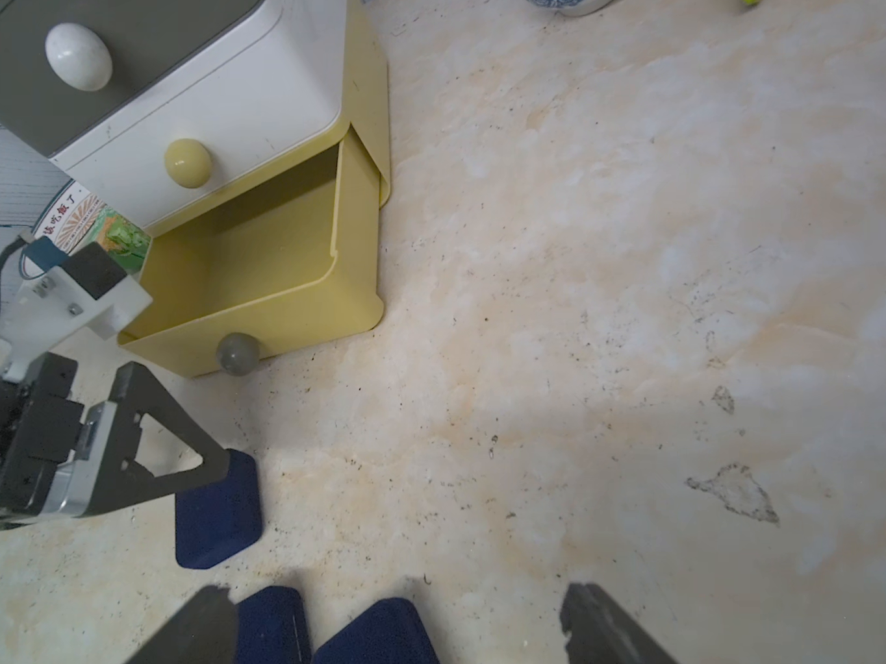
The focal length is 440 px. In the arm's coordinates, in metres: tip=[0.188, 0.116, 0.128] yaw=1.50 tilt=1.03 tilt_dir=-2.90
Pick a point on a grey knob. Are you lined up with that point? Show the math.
Grey knob: pixel (240, 346)
Where the gripper would land if it went straight down: (527, 595)
Offset right in the picture ≈ -0.163 m
Offset up in the picture ≈ 0.134 m
Picture right, in the arm's axes = (cos(yaw), sin(yaw)) = (cos(1.50), sin(1.50)) = (0.071, 0.997)
Picture up, in the arm's axes = (-sin(yaw), cos(yaw)) = (-0.997, 0.071)
Move = offset right × picture right + offset up × picture up = -0.163 × (0.071, 0.997) + 0.134 × (-0.997, 0.071) = (-0.145, -0.153) m
Goal = tip + move = (0.188, 0.116) + (-0.145, -0.153) = (0.043, -0.037) m
Distance to move = √((-0.145)² + (-0.153)²) = 0.211 m
Lined up (within 0.02 m)? 0.211 ≥ 0.02, so no
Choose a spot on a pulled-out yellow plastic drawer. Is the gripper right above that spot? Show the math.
Pulled-out yellow plastic drawer: pixel (265, 270)
Where the gripper would land if it went straight down: (527, 595)
Offset right in the picture ≈ -0.188 m
Offset up in the picture ≈ 0.221 m
Picture right, in the arm's axes = (cos(yaw), sin(yaw)) = (cos(1.50), sin(1.50)) = (0.071, 0.997)
Picture up, in the arm's axes = (-sin(yaw), cos(yaw)) = (-0.997, 0.071)
Move = offset right × picture right + offset up × picture up = -0.188 × (0.071, 0.997) + 0.221 × (-0.997, 0.071) = (-0.234, -0.172) m
Goal = tip + move = (0.188, 0.116) + (-0.234, -0.172) = (-0.046, -0.056) m
Distance to move = √((-0.234)² + (-0.172)²) = 0.290 m
Lined up (within 0.02 m)? 0.290 ≥ 0.02, so no
